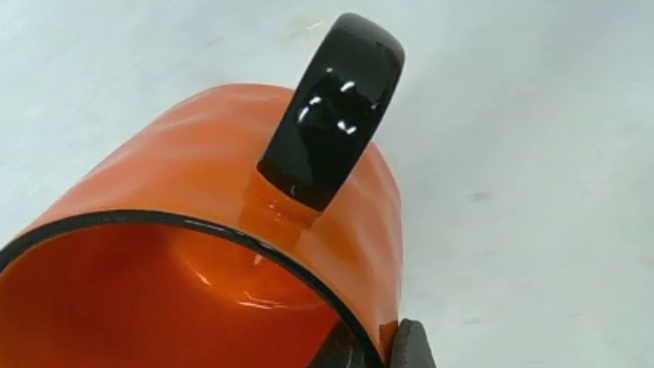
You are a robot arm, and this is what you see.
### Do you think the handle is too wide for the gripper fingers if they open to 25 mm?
no

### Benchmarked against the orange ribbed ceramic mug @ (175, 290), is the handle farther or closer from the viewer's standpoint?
closer

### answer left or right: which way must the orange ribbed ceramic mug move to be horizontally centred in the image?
right

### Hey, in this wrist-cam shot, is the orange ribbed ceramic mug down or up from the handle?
down

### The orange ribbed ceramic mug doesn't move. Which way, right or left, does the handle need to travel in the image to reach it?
left

